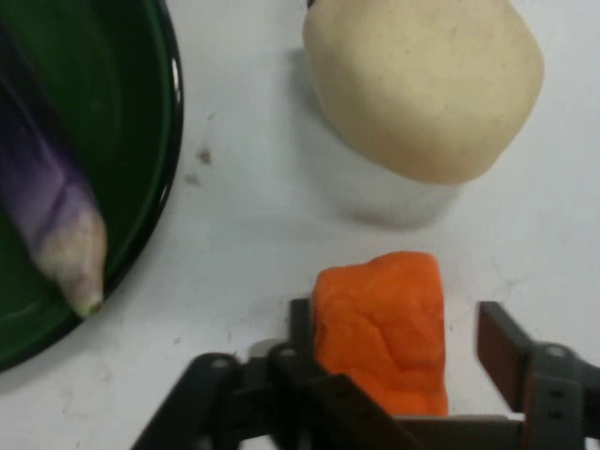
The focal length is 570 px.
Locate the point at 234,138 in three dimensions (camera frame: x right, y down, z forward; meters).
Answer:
(-0.029, -0.038, 0.251)

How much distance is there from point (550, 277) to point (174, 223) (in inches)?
6.44

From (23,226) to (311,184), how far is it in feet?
0.38

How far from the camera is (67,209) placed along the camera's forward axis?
0.711 ft

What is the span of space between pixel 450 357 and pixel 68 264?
15.8cm

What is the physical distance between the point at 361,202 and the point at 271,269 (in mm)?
49

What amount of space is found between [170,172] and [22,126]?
0.06 m

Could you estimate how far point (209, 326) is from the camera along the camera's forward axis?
247 millimetres

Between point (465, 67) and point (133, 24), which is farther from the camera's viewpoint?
point (133, 24)

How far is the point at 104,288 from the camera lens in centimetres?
22.7

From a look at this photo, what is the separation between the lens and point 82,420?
249mm

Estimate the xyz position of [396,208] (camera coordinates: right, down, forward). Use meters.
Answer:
(0.042, -0.007, 0.247)

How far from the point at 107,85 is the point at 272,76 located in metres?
0.07

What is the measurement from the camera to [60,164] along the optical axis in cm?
22.1

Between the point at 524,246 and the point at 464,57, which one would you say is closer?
the point at 464,57

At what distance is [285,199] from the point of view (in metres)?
0.25

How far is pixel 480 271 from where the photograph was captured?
0.798 feet

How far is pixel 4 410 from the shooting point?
0.826 ft

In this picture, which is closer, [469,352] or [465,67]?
[465,67]

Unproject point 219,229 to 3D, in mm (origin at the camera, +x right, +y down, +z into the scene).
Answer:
(-36, 2, 249)

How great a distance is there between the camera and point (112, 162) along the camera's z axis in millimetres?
240
